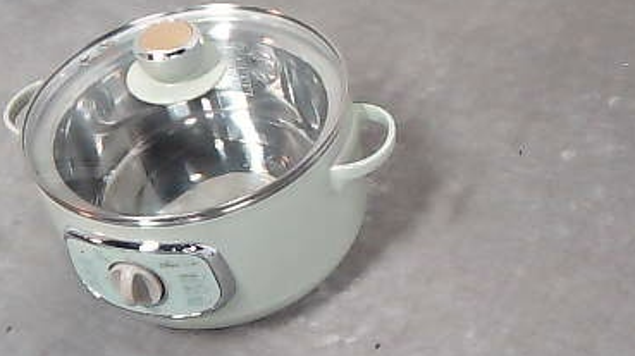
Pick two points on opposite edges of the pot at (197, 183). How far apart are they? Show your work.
True size ≈ 22.3 cm
Edges: (58, 235), (350, 98)
Size in pixels = √((350 - 58)² + (235 - 98)²) = 323 px
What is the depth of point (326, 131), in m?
0.529
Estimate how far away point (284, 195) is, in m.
0.503
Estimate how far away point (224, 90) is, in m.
0.616
